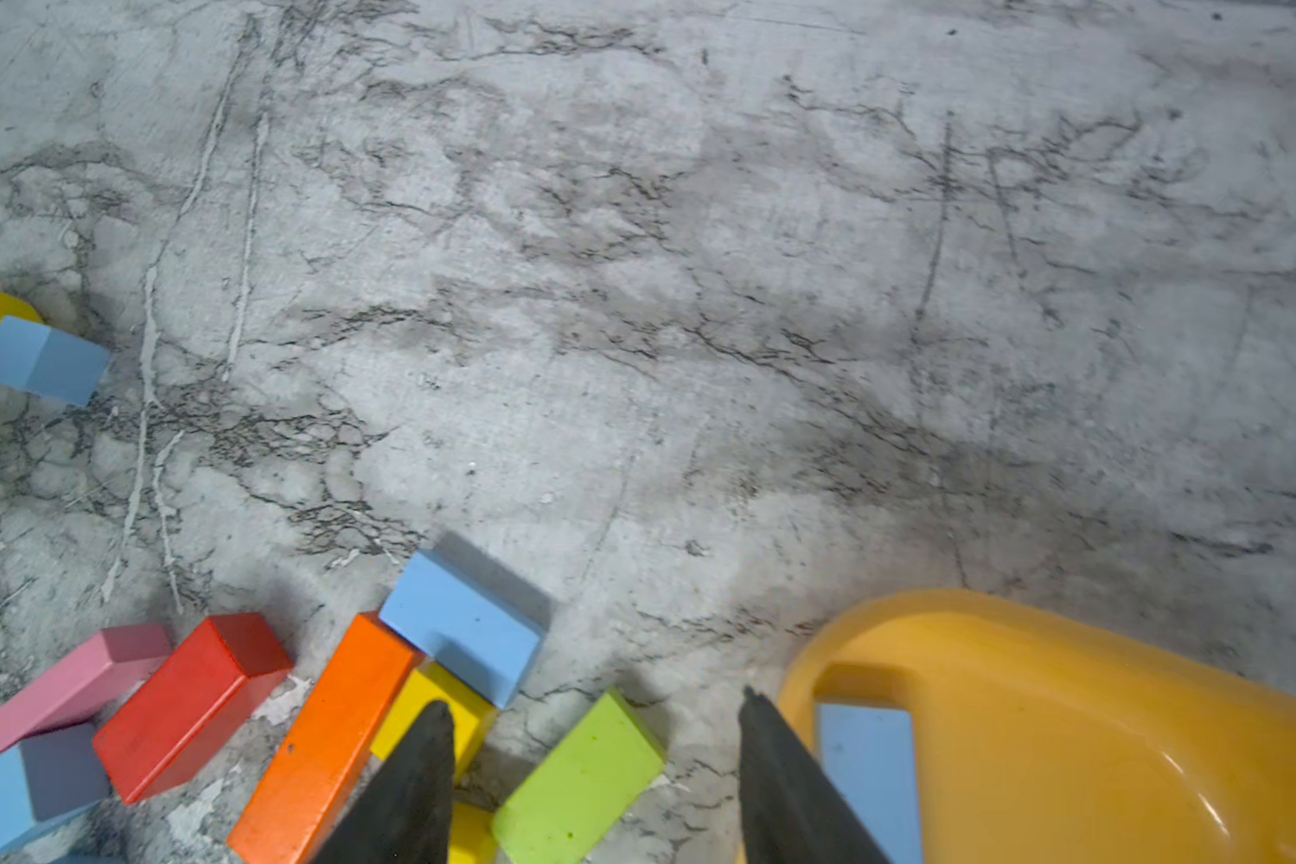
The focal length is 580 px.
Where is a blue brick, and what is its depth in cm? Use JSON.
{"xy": [40, 784], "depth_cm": 22.3}
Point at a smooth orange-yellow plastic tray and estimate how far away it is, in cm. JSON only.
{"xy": [1146, 802], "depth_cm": 18.8}
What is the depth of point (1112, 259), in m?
0.24
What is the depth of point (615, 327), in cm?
26.4
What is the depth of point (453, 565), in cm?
24.4
